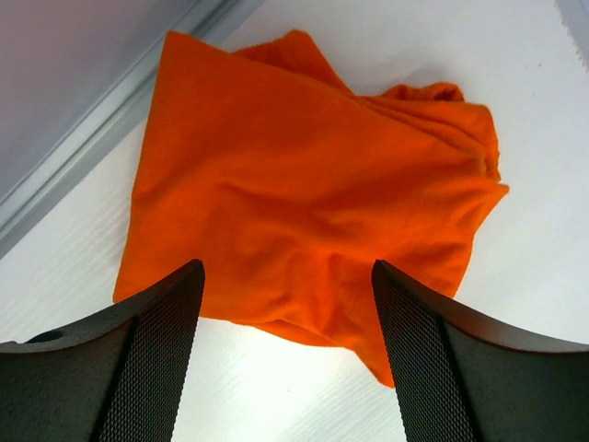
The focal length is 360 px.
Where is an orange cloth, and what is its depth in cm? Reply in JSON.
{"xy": [287, 180], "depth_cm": 19.5}
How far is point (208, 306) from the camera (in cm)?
20.6
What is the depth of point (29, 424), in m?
0.056
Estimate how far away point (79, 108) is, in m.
0.206
